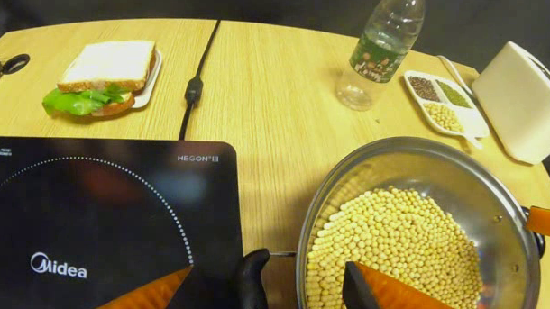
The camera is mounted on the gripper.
Of the black induction cooktop at (91, 219) and the plate at (144, 98), nearest the camera position is the black induction cooktop.
The distance between the lens and the steel pot at (492, 205) is 9.8 in.
The Euclidean distance from the steel pot at (492, 205) to the plate at (144, 98) measures 16.7 in.
